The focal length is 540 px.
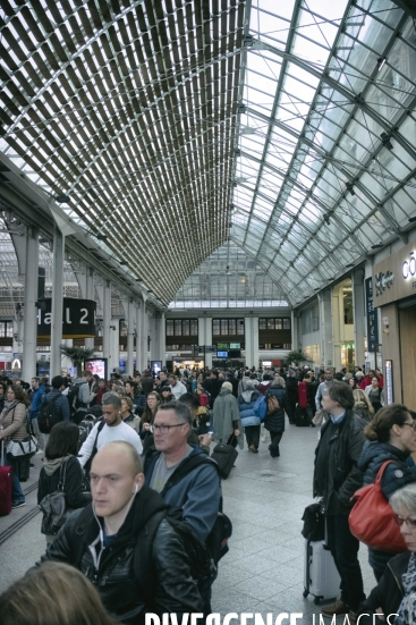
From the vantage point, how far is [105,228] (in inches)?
921

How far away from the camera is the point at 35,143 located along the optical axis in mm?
14635

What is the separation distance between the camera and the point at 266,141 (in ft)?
89.4

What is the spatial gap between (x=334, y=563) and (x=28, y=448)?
6068 millimetres

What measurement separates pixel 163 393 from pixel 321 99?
15289 millimetres

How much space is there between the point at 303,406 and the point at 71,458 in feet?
50.5

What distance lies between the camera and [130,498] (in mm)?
2137

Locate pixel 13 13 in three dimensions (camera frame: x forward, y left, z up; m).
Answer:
(10.60, 3.86, 5.92)

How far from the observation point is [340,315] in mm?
38571

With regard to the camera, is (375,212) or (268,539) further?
(375,212)

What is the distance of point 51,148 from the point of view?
1566 centimetres

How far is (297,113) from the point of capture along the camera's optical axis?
2254 cm

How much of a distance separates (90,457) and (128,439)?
45 cm

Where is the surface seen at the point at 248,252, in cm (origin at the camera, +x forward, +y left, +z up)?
(5138, -392, 576)

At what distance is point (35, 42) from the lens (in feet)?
39.0

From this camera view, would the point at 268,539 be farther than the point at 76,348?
No

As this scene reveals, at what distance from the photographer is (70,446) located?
442cm

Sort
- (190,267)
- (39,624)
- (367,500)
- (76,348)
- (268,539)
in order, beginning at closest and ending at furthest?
1. (39,624)
2. (367,500)
3. (268,539)
4. (76,348)
5. (190,267)

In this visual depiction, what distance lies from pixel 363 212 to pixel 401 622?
24.2 m

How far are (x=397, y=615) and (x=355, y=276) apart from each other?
29654 millimetres

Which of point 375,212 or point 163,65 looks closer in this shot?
point 163,65

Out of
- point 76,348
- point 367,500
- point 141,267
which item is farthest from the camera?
point 141,267

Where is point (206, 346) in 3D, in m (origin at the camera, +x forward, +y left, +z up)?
(49.22, 0.10, -3.12)
